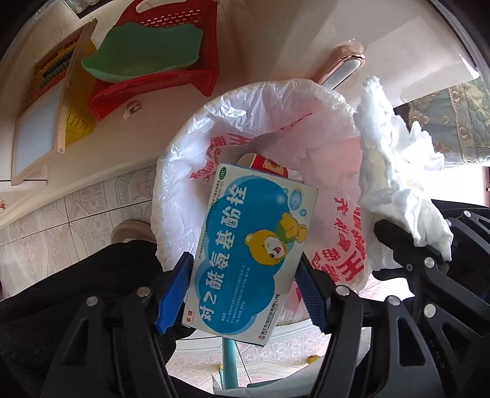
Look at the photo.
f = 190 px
will need to grip the blue medicine box, how wide is it
Answer:
5.8 cm
The red plastic basket near (172, 76) to the blue medicine box near (245, 244), how far?
Answer:
21.4 cm
depth from camera for the red plastic basket
Answer:
18.0 cm
I'd like the distance from the camera to the printed shopping bag.
Answer:
16.5 cm
